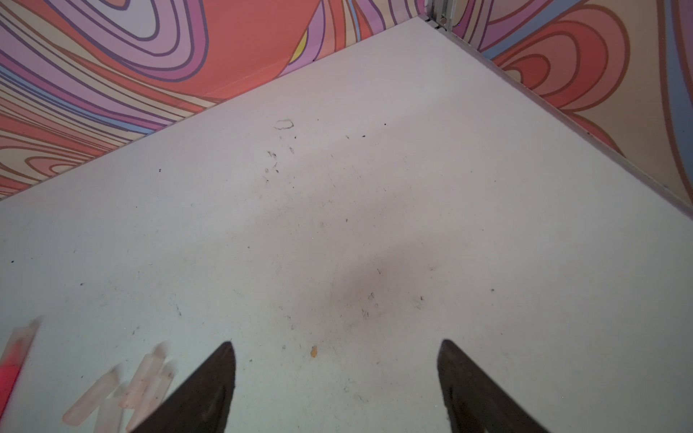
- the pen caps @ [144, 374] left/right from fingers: Left by 16.4 cm.
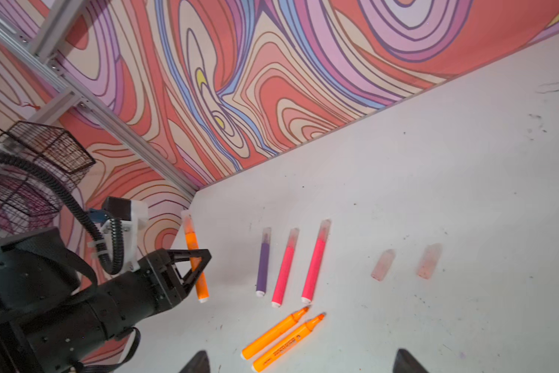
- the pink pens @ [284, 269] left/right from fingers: Left by 1.7 cm.
